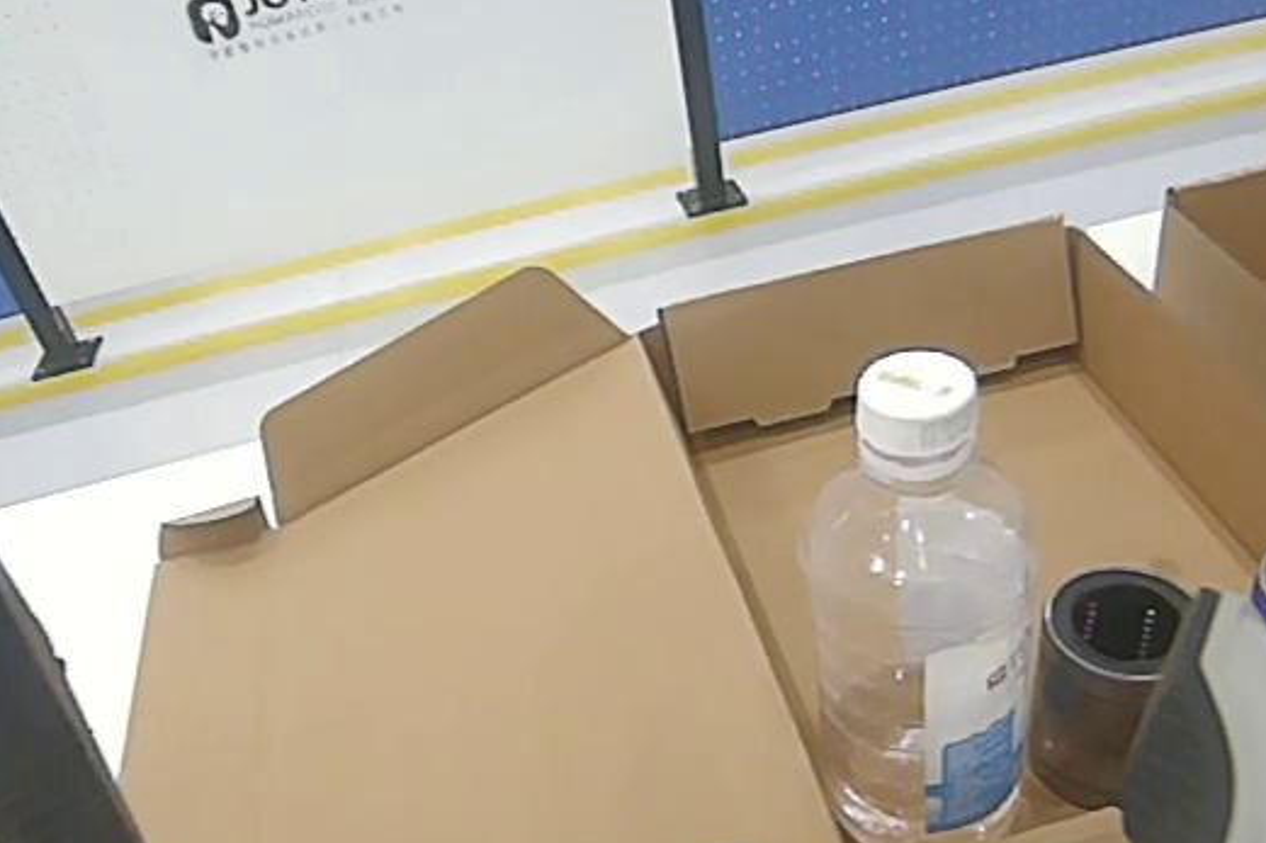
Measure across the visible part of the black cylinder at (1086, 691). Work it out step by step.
Real span ≈ 8.1 cm
Endpoints: (1050, 793), (1130, 569)
Span in pixels = √((1130 − 1050)² + (793 − 569)²) = 238 px
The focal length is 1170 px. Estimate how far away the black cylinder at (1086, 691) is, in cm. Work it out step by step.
Depth = focal length × real span / span in pixels = 1170 × 8.1 / 238 = 39.8 cm
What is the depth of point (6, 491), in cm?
213.5
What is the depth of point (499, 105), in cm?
240.2
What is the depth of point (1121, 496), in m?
0.50
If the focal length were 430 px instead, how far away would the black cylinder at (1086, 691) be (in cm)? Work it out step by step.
Depth = focal length × real span / span in pixels = 430 × 8.1 / 238 = 14.6 cm
